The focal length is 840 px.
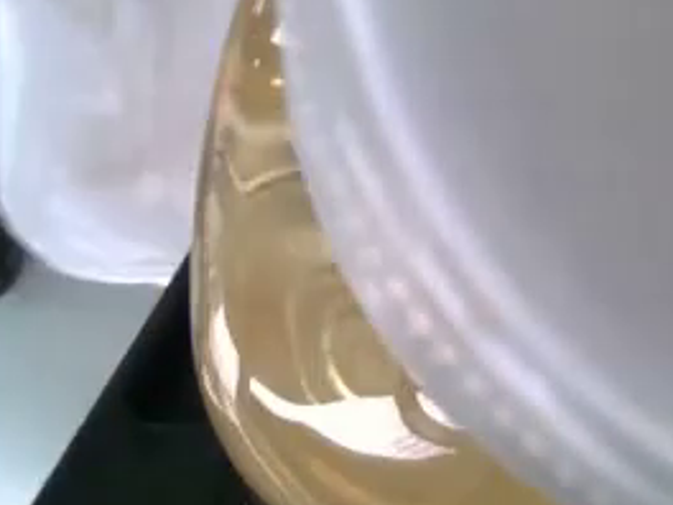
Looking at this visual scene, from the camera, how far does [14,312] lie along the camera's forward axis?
5.986 feet

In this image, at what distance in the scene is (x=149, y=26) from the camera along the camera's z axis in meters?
0.377

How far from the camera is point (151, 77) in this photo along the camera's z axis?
0.384m

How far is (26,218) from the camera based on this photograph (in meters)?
0.385

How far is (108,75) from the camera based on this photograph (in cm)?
37.7

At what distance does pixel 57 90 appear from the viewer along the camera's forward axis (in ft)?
1.207

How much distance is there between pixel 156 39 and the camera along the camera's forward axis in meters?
0.379
